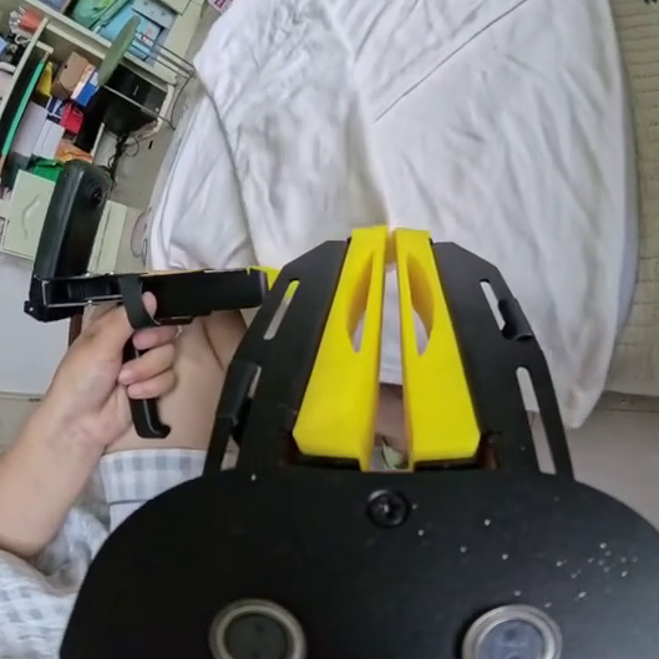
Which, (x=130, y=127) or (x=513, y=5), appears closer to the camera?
(x=513, y=5)

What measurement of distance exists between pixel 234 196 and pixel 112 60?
1.734 m

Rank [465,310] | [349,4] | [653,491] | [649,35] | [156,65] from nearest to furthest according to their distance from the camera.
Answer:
[465,310]
[649,35]
[349,4]
[653,491]
[156,65]

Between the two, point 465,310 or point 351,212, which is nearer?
point 465,310

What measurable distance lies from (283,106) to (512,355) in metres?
0.359

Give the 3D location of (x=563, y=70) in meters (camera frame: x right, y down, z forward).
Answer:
(0.171, -0.185, 0.168)

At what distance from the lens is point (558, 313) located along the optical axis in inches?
7.80

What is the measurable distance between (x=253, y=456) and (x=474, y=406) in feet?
0.144

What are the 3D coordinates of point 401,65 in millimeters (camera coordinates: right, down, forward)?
(59, -238, 251)

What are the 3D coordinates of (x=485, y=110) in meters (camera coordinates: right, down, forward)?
(0.116, -0.163, 0.209)

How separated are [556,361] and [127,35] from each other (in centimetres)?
204.8

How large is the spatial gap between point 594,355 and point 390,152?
222 mm

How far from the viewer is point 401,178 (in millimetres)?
251

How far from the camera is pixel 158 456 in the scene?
29.9cm

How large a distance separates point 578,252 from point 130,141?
9.399 feet

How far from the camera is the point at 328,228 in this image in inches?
11.14

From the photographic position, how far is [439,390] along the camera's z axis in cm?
7.1

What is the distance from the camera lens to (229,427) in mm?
73

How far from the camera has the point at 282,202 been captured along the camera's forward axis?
1.032 ft

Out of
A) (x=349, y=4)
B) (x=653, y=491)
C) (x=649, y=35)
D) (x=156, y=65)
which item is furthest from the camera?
(x=156, y=65)

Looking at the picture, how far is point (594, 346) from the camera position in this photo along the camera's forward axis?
0.625ft

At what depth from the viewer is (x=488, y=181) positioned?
211 millimetres

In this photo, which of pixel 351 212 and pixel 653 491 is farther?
pixel 653 491
